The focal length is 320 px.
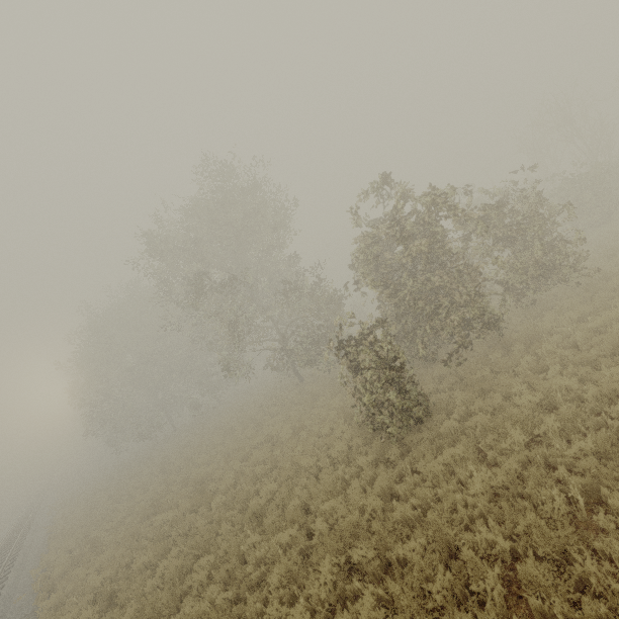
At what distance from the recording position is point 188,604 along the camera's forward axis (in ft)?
24.7

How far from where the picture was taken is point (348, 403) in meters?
15.0

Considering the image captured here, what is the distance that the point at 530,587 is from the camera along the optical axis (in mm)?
4197

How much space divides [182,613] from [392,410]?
6.93 metres

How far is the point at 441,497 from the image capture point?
6.67m

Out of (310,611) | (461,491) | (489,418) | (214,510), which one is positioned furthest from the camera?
(214,510)

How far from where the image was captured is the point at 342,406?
14766 millimetres

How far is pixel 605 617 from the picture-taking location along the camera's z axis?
12.4ft

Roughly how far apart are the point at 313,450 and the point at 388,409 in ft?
14.3

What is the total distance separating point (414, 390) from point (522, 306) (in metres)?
8.46

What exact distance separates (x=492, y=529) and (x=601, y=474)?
1903 millimetres

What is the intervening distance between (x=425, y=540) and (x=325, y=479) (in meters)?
3.60

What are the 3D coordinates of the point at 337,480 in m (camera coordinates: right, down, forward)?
(0.79, 4.94, 9.25)

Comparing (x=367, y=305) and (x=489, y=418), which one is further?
(x=367, y=305)

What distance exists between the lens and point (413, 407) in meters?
8.17

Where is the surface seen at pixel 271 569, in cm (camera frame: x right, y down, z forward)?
(-86, 584, 715)

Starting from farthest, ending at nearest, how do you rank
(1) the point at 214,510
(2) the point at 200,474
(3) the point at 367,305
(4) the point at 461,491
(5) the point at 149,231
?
1. (3) the point at 367,305
2. (5) the point at 149,231
3. (2) the point at 200,474
4. (1) the point at 214,510
5. (4) the point at 461,491

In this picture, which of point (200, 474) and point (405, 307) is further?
point (200, 474)

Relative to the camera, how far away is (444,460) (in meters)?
7.48

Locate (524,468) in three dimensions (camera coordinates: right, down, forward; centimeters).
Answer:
(435, 324, 660)

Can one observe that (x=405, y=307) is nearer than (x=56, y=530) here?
Yes
